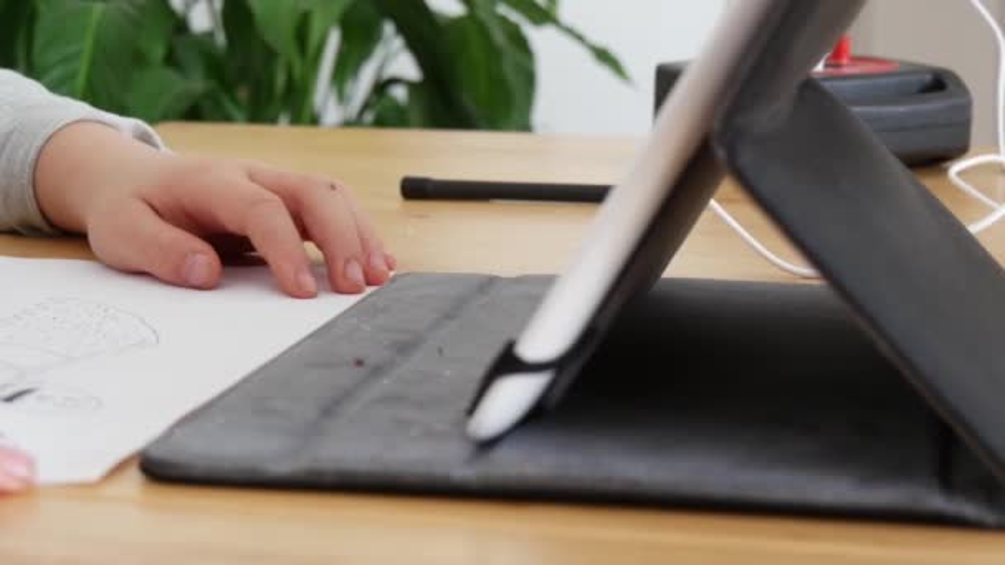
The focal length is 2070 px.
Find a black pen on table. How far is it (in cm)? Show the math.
Position in the image: (500, 190)
Opposite edges: (402, 187), (607, 192)
Size in pixels = sqrt((607 - 402)**2 + (192 - 187)**2) = 205 px
True size ~ 9.5 cm
Distance from the camera = focal length * true size / size in pixels = 2070 * 9.5 / 205 = 95.9 cm
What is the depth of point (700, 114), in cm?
54.7
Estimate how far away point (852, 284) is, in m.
0.537
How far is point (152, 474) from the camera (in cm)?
57.3
